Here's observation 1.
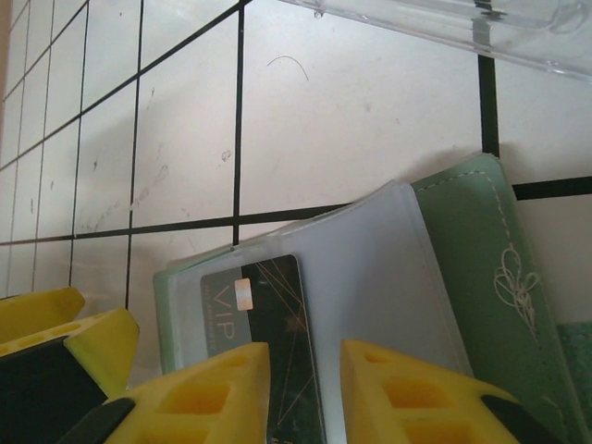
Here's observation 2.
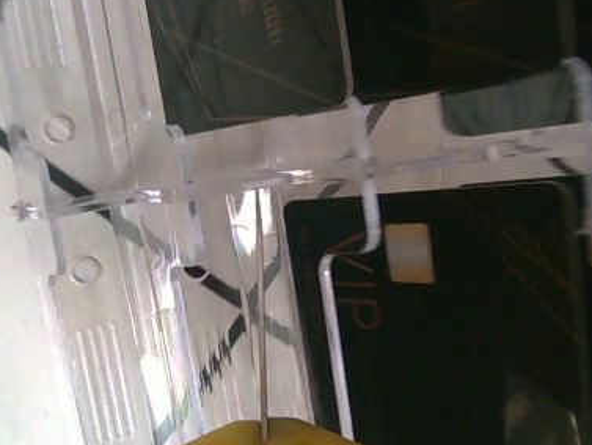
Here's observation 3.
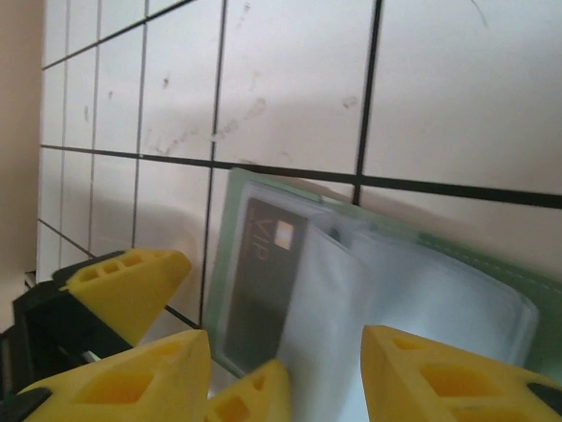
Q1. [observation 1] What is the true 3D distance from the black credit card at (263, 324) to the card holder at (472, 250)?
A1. 7.8 cm

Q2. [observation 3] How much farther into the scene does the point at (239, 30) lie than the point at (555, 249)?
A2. 9.5 cm

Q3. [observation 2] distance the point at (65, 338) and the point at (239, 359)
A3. 4.8 cm

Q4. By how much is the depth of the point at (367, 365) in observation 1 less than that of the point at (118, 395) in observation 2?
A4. 8.8 cm

